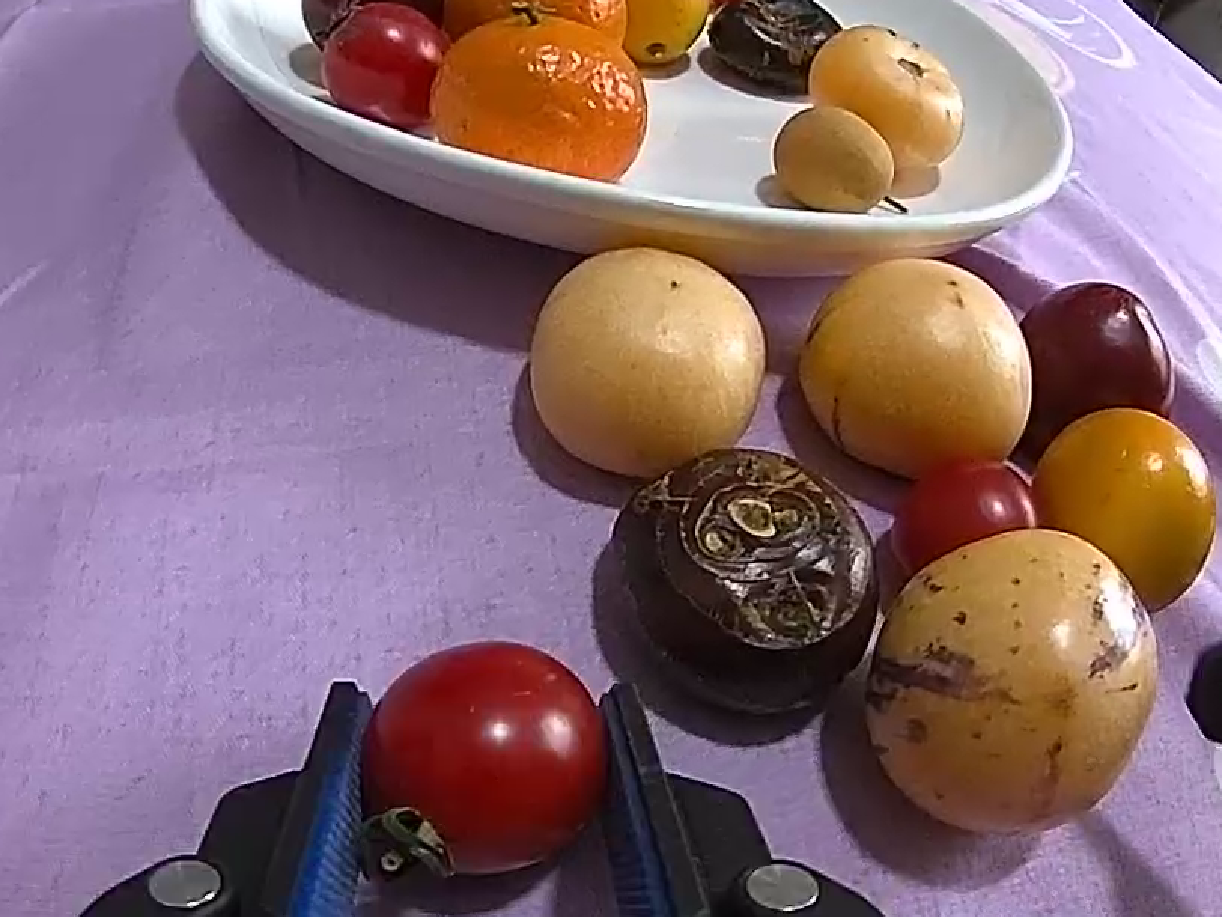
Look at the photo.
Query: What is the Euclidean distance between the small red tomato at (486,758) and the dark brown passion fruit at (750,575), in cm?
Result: 4.9cm.
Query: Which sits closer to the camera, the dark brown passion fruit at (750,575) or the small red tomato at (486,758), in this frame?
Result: The small red tomato.
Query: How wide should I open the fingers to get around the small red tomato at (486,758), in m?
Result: 0.030m.
